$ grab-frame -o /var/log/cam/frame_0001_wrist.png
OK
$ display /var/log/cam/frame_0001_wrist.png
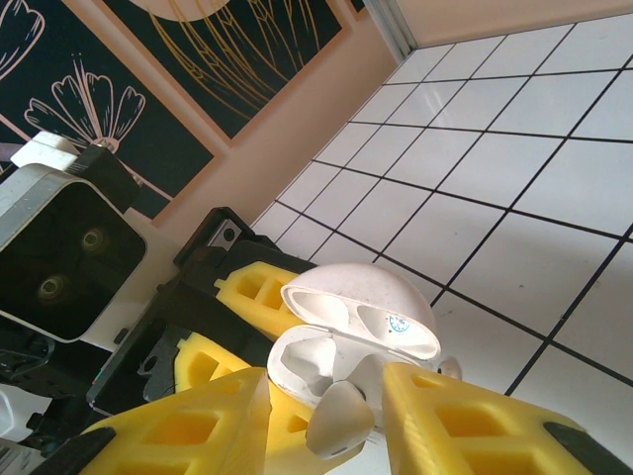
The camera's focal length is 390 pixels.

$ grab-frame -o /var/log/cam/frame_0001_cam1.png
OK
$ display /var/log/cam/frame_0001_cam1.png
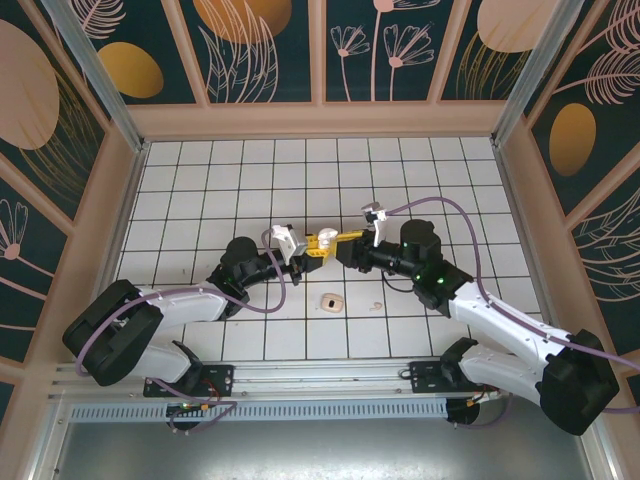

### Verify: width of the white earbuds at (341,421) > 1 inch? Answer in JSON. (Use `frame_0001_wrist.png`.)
{"value": false}

